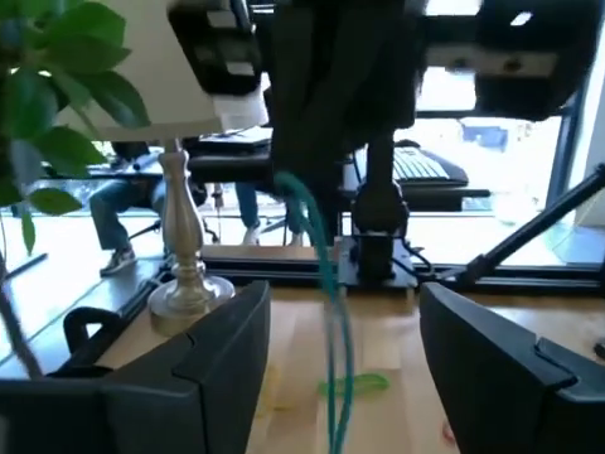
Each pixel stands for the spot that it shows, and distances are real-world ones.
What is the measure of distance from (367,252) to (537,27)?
1.693ft

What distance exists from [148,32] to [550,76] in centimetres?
35.6

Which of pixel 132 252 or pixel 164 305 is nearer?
pixel 164 305

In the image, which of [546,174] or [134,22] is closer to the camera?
[134,22]

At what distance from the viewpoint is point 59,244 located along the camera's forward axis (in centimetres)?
322.5

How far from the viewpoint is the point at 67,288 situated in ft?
8.236

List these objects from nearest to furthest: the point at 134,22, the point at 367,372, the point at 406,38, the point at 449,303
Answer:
the point at 449,303 < the point at 406,38 < the point at 134,22 < the point at 367,372

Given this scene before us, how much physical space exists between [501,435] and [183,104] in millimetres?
402

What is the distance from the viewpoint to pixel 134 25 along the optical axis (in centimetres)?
38.6

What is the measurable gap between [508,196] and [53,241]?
3.830 metres

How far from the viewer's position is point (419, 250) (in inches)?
30.87

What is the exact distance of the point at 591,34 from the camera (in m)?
0.153

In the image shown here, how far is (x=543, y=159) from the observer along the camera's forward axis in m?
3.327

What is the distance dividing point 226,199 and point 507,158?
2.363 m

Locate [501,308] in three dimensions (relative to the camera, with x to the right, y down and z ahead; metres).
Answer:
(0.297, 0.122, 0.610)

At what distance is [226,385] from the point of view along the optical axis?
6.7 cm

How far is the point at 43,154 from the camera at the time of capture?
18.8 centimetres

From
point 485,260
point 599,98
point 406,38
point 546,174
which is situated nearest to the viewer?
point 406,38

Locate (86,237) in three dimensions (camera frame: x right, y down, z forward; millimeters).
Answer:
(-1765, 88, 3290)

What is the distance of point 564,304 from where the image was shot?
2.014ft

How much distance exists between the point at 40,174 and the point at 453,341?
0.652 feet

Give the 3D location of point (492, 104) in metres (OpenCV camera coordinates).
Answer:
(0.087, -0.056, 0.188)

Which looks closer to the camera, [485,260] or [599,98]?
[485,260]
